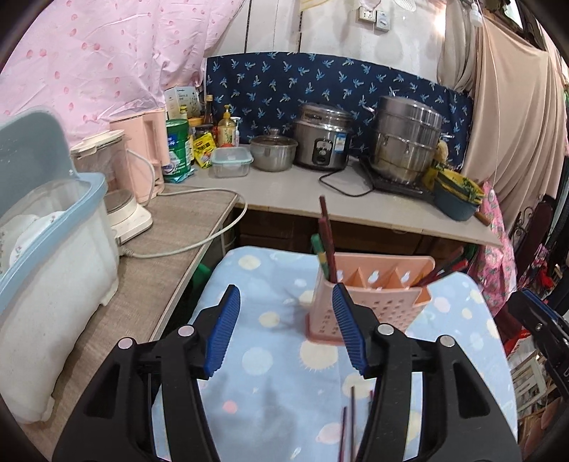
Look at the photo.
depth of the point at [438, 201]
Answer in cm.
Answer: 71 centimetres
depth of the point at [442, 243]
Answer in cm.
Answer: 73 centimetres
depth of the point at [246, 368]
Answer in cm.
Answer: 27 centimetres
